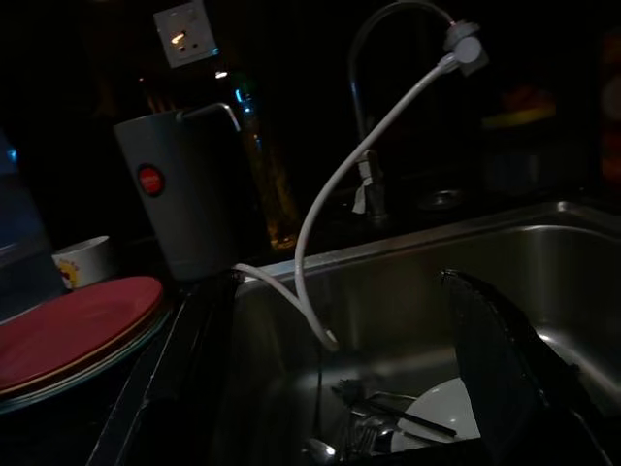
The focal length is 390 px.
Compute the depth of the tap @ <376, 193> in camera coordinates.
602mm

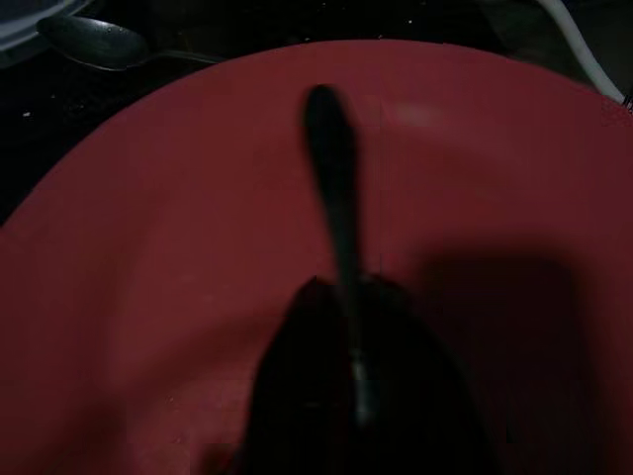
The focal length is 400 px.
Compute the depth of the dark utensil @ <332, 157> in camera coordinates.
125mm

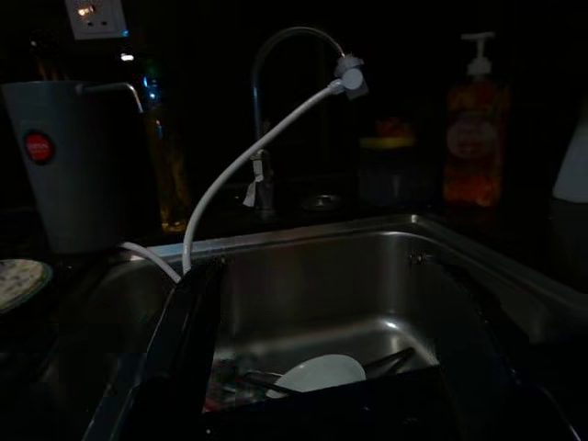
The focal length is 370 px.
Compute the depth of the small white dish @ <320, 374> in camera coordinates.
546mm

